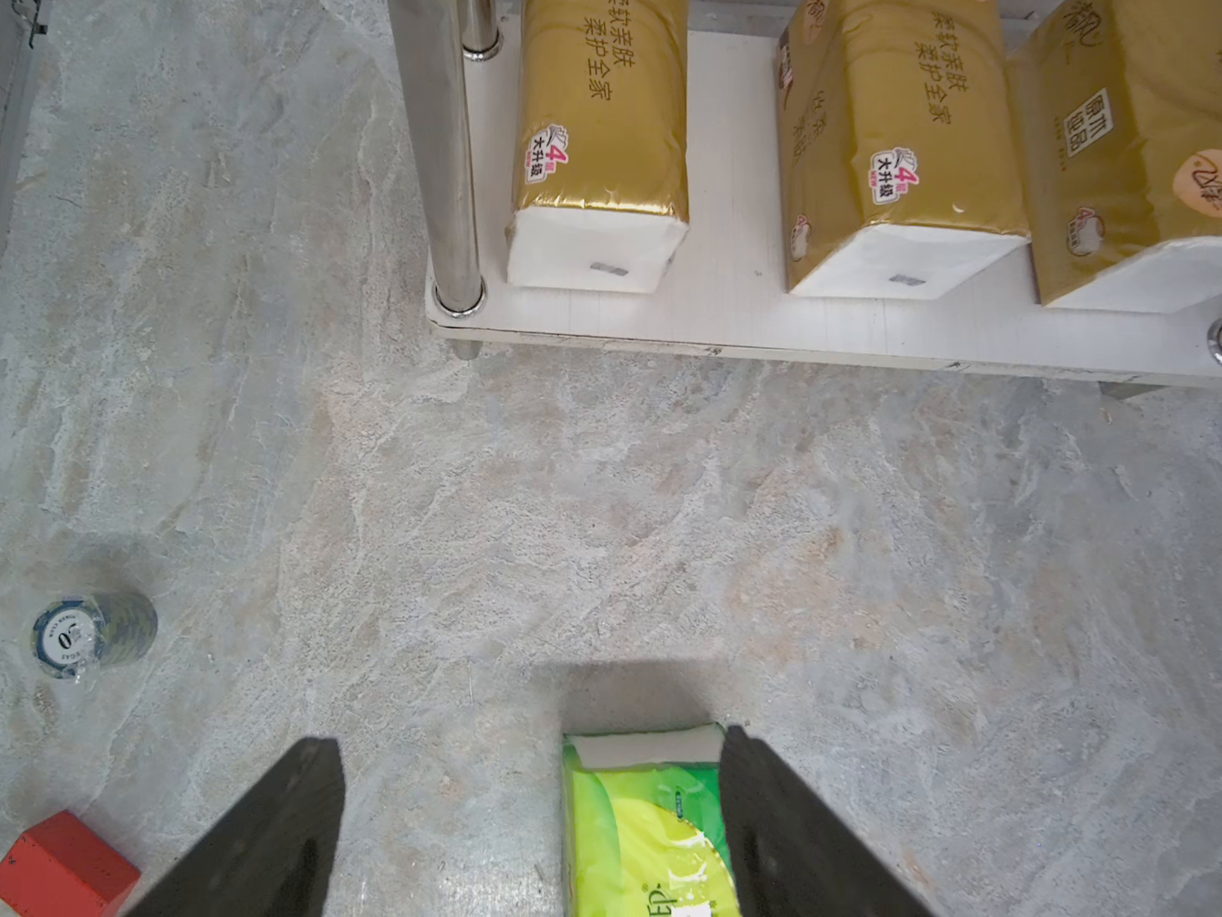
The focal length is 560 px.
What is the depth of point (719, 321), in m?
0.32
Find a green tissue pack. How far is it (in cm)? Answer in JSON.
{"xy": [649, 852], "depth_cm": 26.4}
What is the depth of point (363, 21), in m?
0.42
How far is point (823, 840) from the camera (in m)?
0.07
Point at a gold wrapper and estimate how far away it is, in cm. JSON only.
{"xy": [1162, 151], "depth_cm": 26.4}
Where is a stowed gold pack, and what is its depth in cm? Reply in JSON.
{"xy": [598, 228], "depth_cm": 26.0}
